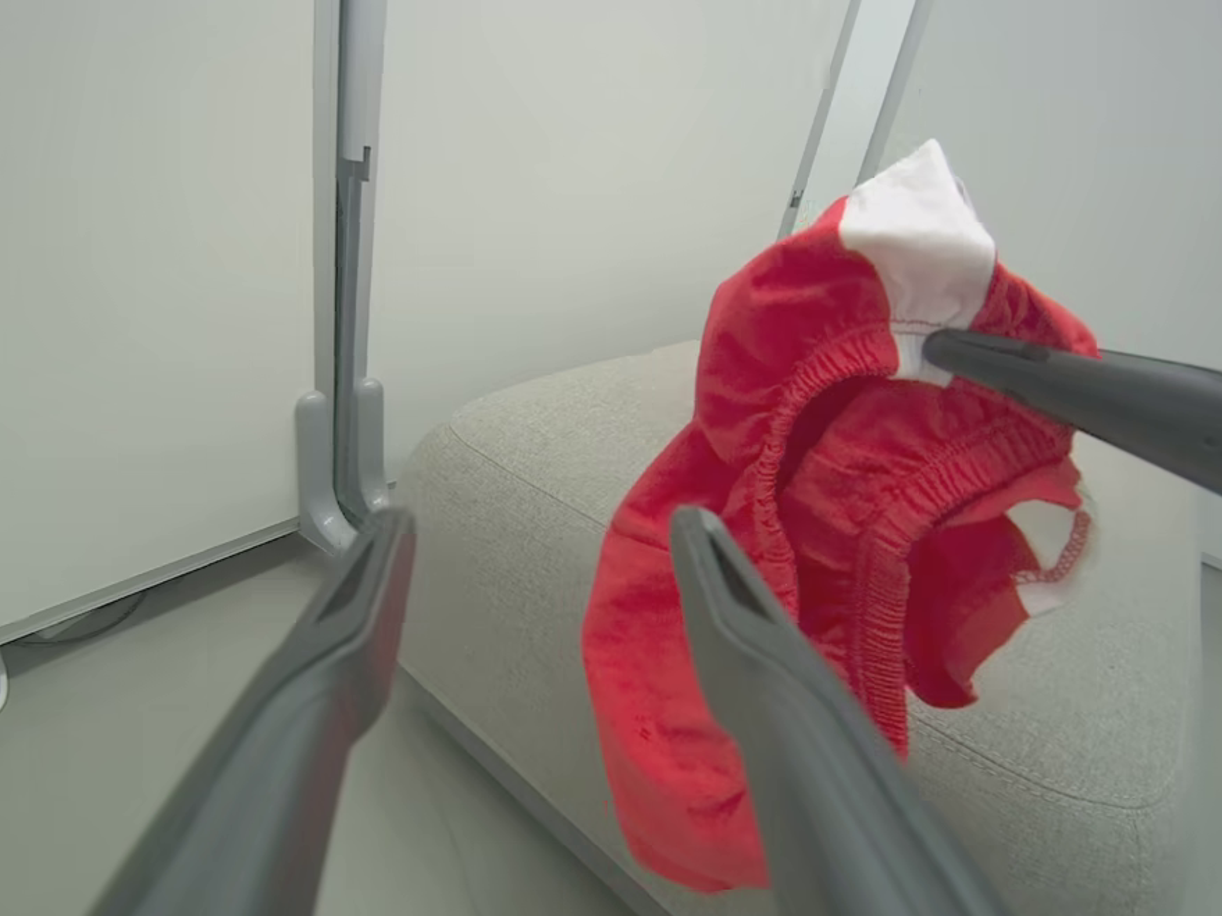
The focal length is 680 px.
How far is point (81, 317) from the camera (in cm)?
56.5
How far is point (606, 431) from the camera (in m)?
0.53
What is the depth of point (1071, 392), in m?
0.17
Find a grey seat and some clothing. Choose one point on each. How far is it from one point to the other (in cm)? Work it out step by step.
Grey seat: at (1047, 766), depth ≈ 32.0 cm
Clothing: at (887, 481), depth ≈ 20.3 cm
Offset in the image plane ≈ 19.4 cm
Depth offset = 32.0 − 20.3 = 11.7 cm
Straight-line distance = √(offset in the image plane² + depth offset²) = √(19.4² + 11.7²) = 22.7 cm
